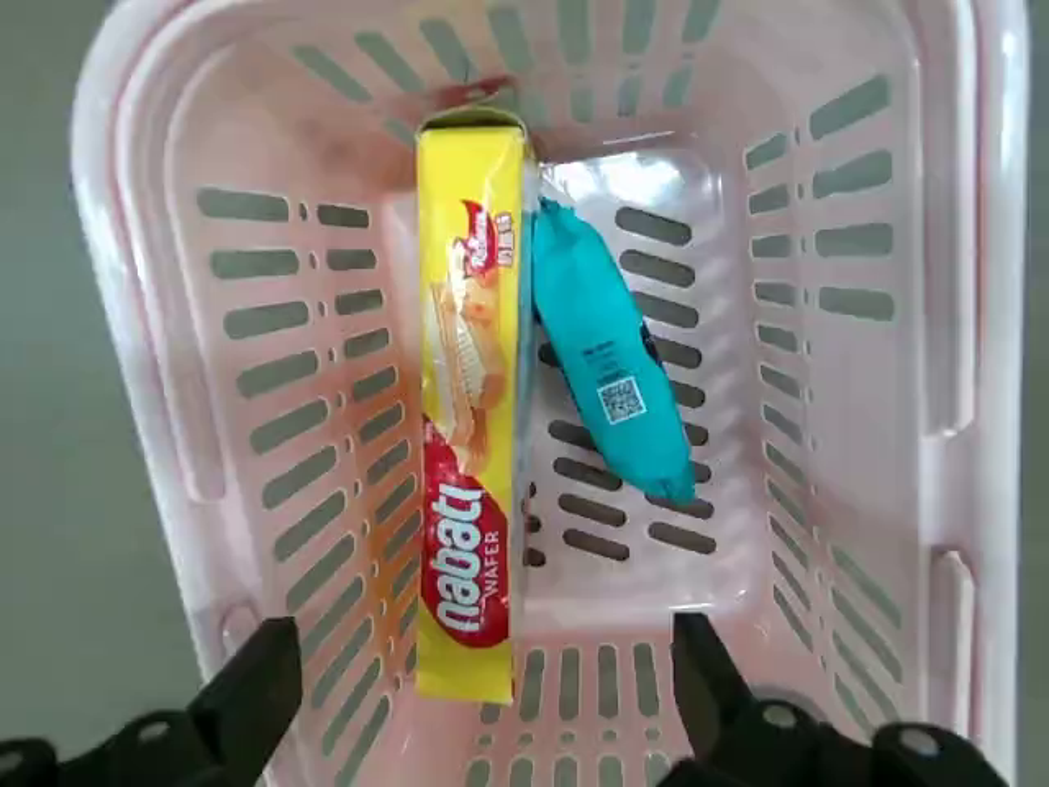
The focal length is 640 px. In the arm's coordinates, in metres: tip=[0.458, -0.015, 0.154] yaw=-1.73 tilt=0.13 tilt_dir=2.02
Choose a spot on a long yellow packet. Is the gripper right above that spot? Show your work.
Long yellow packet: pixel (467, 525)
Where the gripper would land: (524, 514)
Gap right in the image ~ -0.017 m
Gap up in the image ~ 0.002 m
Image right, in the arm's axes = (cos(yaw), sin(yaw)) = (cos(-1.73), sin(-1.73)) = (-0.159, -0.987)
Image up, in the arm's axes = (-sin(yaw), cos(yaw)) = (0.987, -0.159)
Move = gap right * image right + gap up * image up = -0.017 * (-0.159, -0.987) + 0.002 * (0.987, -0.159) = (0.005, 0.016) m
New position = tip + move = (0.458, -0.015) + (0.005, 0.016) = (0.463, 0.001) m
Distance to move = sqrt(0.005**2 + 0.016**2) = 0.017 m
Lined up (within 0.02 m)? 0.017 < 0.02, so yes
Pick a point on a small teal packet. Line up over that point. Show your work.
Small teal packet: pixel (602, 374)
Where the gripper would land: (524, 514)
Gap right in the image ~ 0.027 m
Gap up in the image ~ 0.045 m
Image right, in the arm's axes = (cos(yaw), sin(yaw)) = (cos(-1.73), sin(-1.73)) = (-0.159, -0.987)
Image up, in the arm's axes = (-sin(yaw), cos(yaw)) = (0.987, -0.159)
Move = gap right * image right + gap up * image up = 0.027 * (-0.159, -0.987) + 0.045 * (0.987, -0.159) = (0.040, -0.034) m
New position = tip + move = (0.458, -0.015) + (0.040, -0.034) = (0.498, -0.049) m
Distance to move = sqrt(0.040**2 + (-0.034)**2) = 0.052 m
Lined up before the move (within 0.02 m)? 0.052 >= 0.02, so no
